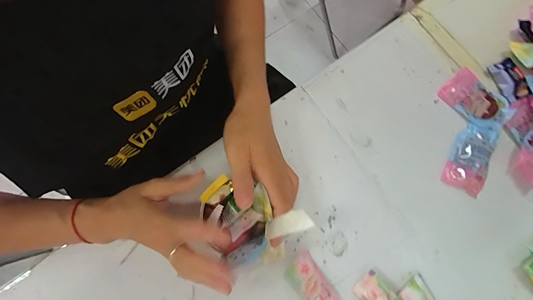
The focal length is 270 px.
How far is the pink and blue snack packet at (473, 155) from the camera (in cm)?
33.3
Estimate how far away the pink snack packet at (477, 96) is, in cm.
34.7
